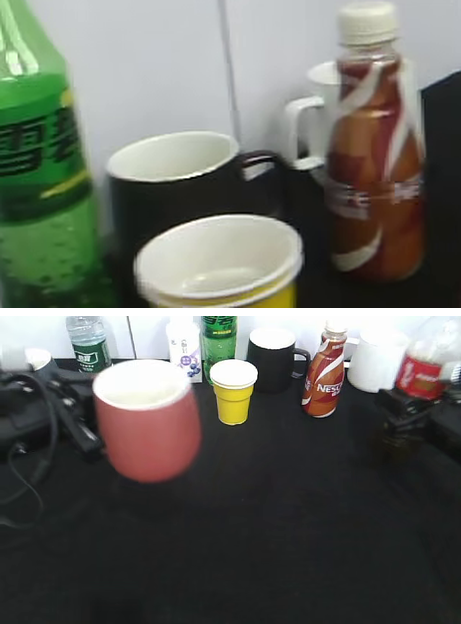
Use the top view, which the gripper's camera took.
The brown coffee bottle at (373, 155) has a width of 6 centimetres.
End to end, the brown coffee bottle at (373, 155) spans about 16 centimetres.
Taking depth into account, the yellow cup at (218, 295) and the green bottle at (24, 171) are 12 centimetres apart.
